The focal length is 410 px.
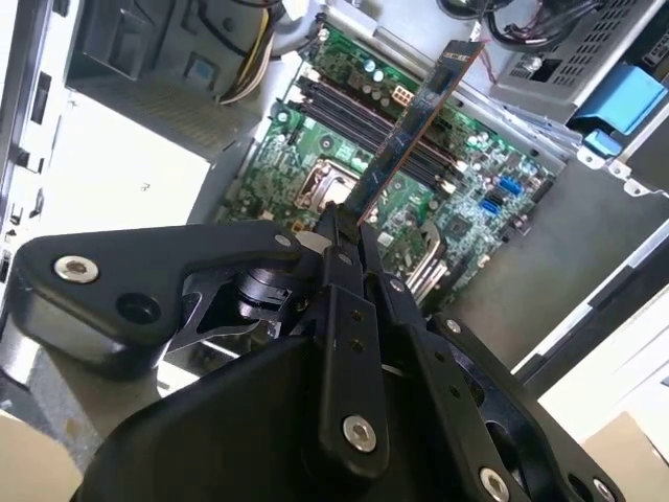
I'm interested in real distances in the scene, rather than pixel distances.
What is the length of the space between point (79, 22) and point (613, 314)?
1.084ft

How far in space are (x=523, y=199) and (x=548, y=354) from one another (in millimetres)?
163

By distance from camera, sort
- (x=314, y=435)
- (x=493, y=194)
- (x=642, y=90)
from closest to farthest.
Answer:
(x=314, y=435)
(x=642, y=90)
(x=493, y=194)

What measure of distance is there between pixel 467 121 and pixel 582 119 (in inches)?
5.30

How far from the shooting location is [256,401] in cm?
6.8

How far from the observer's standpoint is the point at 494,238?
399 mm

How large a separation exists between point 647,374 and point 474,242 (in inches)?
12.40

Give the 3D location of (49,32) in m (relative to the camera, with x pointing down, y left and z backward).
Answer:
(-0.103, 0.135, -0.194)

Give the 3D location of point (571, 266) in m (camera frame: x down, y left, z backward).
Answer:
(0.012, -0.179, -0.309)

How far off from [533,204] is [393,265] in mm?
142

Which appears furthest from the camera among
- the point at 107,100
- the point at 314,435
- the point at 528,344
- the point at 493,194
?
the point at 493,194

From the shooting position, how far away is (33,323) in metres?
0.06

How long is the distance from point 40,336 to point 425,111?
13.7cm

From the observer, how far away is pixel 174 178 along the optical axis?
23.4 cm

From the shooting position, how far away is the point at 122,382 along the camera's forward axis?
66 millimetres

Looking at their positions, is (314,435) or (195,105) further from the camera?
(195,105)

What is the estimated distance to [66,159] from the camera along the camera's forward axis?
0.23 metres

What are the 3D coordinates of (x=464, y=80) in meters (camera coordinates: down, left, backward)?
(-0.146, -0.112, -0.352)

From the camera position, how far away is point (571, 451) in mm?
85

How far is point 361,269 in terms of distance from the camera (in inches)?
4.75

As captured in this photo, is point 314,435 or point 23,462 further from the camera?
point 23,462

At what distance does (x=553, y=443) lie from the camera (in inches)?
3.33
